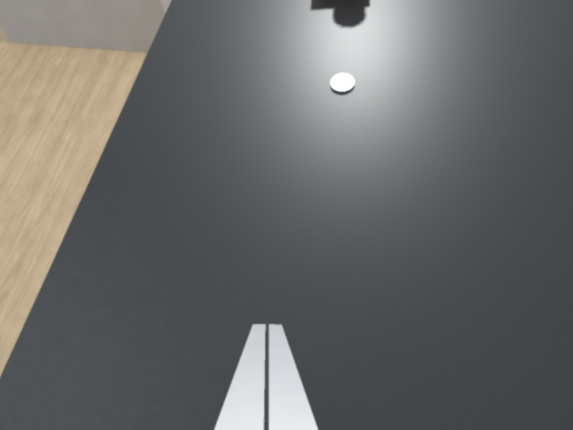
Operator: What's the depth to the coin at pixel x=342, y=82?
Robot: 395 millimeters
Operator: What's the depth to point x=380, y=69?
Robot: 401 millimeters
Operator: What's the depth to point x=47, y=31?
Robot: 1541 millimeters
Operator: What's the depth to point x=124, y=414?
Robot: 294 millimeters
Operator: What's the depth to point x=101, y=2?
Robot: 1395 millimeters
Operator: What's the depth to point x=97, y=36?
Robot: 1515 millimeters
